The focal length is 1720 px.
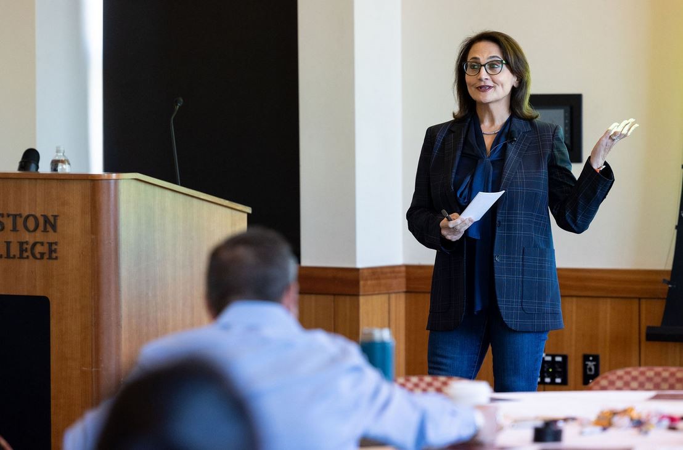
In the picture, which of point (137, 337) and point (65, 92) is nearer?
point (137, 337)

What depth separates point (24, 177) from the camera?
6305 mm

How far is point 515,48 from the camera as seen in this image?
6.26 meters

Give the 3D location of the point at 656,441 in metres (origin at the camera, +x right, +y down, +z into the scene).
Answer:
(0.60, 0.41, 3.28)

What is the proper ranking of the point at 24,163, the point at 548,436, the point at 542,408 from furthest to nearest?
1. the point at 24,163
2. the point at 542,408
3. the point at 548,436

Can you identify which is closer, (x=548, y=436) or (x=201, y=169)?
(x=548, y=436)

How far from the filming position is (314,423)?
240 centimetres

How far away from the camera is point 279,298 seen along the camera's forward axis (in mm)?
2676

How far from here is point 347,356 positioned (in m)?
2.61

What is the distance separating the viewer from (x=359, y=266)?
31.5ft

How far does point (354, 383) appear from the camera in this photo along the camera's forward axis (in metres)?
2.56

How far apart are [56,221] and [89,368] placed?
551 mm

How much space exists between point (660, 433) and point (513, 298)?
2.46 metres

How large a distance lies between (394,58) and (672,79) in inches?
67.3

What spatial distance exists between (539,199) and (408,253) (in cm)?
410

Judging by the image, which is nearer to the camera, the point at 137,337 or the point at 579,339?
the point at 137,337

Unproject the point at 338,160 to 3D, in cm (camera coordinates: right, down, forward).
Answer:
(-2, -36, 965)

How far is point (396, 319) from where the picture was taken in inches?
395

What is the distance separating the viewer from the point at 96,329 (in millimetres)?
6164

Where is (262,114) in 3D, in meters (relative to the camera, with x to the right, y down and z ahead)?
(-0.48, -0.67, 10.52)

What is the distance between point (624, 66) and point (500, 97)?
129 inches

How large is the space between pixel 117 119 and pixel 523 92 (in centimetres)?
562

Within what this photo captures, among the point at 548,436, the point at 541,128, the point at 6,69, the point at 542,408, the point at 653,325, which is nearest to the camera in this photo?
the point at 548,436
